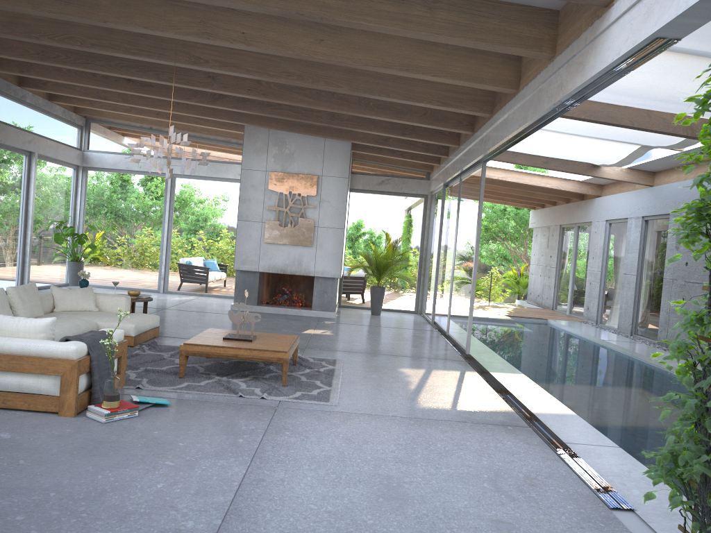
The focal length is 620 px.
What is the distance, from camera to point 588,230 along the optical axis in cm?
1570

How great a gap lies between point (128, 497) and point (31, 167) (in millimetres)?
10319

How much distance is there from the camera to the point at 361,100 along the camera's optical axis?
28.5 ft

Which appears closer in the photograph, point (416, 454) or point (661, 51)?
point (661, 51)

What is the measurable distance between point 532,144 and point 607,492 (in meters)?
8.13

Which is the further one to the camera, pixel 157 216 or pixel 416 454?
pixel 157 216

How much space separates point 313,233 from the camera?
38.4 ft

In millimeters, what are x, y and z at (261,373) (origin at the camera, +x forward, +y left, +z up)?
(6413, 980, -1110)

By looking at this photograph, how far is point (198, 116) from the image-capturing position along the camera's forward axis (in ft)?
36.2

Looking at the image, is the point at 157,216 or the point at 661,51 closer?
the point at 661,51

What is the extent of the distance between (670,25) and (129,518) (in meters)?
3.78

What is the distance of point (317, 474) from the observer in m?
3.76

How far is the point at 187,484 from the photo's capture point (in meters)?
3.45

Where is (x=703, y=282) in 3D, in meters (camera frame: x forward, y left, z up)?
(10.26, -5.79, -0.26)

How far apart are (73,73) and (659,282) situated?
11078 millimetres

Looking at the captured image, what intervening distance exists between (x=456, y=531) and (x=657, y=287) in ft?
33.8

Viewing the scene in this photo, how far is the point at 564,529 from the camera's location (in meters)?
3.27

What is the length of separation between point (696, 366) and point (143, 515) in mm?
2688

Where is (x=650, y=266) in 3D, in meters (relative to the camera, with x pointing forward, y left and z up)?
(12.26, -5.88, 0.01)

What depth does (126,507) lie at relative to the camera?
310cm

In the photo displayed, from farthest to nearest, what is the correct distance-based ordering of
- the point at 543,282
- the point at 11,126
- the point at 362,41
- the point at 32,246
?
the point at 543,282 > the point at 32,246 > the point at 11,126 > the point at 362,41

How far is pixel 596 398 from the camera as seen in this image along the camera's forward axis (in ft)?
22.5

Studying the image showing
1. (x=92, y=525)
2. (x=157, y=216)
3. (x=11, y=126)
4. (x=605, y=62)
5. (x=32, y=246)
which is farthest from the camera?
(x=157, y=216)
